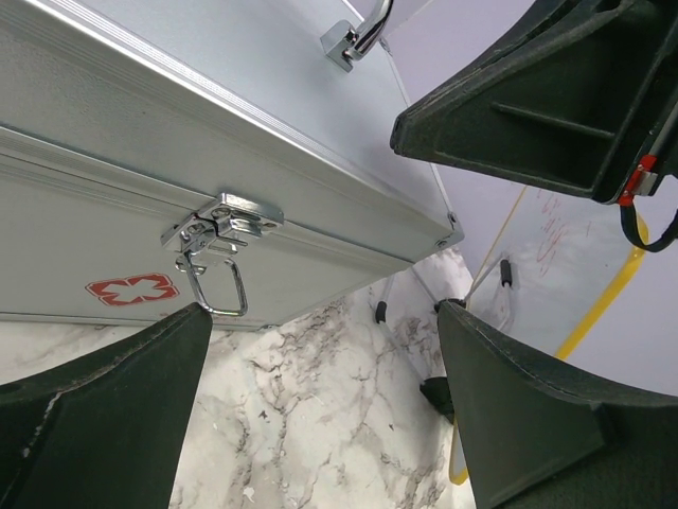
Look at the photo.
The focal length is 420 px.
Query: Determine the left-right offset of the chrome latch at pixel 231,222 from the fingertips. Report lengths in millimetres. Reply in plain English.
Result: The TCP must translate sideways to align with the chrome latch at pixel 231,222, by 32 millimetres left.
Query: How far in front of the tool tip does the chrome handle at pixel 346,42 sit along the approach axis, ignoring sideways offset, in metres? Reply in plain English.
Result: For the fingertips to be even with the chrome handle at pixel 346,42, the arm must advance 0.117 metres.
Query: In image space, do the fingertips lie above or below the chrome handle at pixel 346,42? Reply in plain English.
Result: In the frame, the fingertips are below the chrome handle at pixel 346,42.
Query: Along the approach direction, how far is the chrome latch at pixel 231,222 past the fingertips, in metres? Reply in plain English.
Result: Ignoring sideways offset, the chrome latch at pixel 231,222 is ahead of the fingertips along the gripper's pointing direction by 0.022 metres.
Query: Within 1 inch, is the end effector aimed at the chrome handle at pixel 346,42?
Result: no
